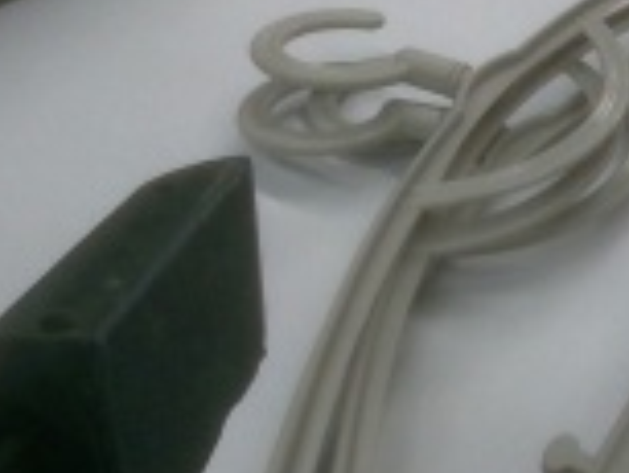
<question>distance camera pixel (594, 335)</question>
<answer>24.6 cm or so.</answer>
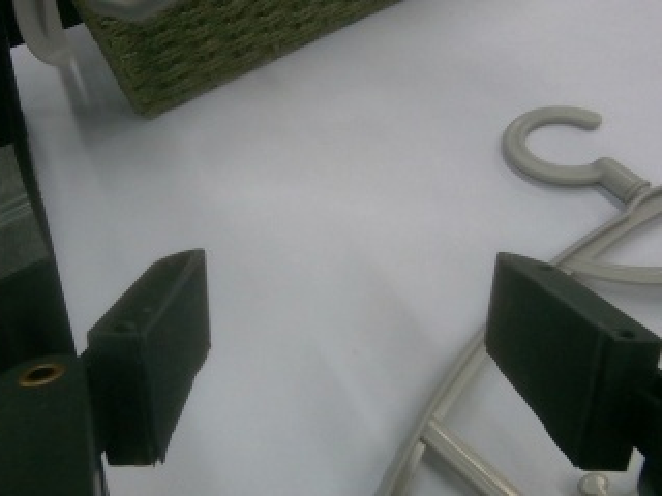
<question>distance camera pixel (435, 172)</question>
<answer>26.3 cm or so.</answer>
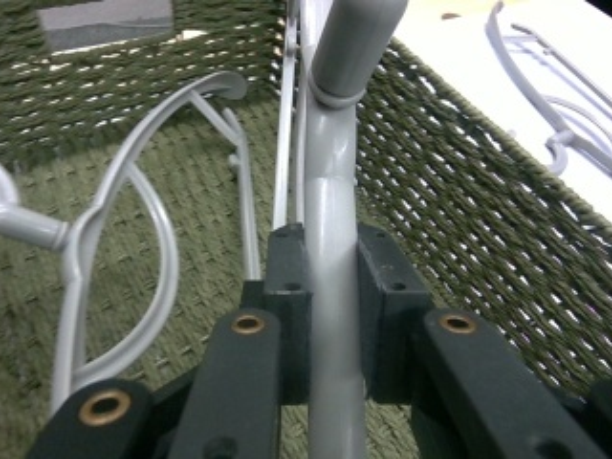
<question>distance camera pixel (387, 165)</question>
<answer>28.7 cm or so.</answer>
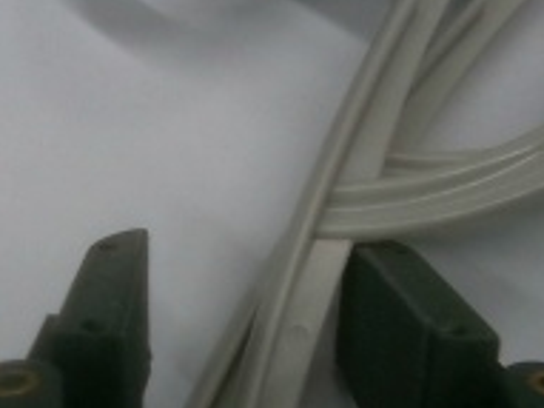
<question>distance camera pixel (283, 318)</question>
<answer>9.5 cm or so.</answer>
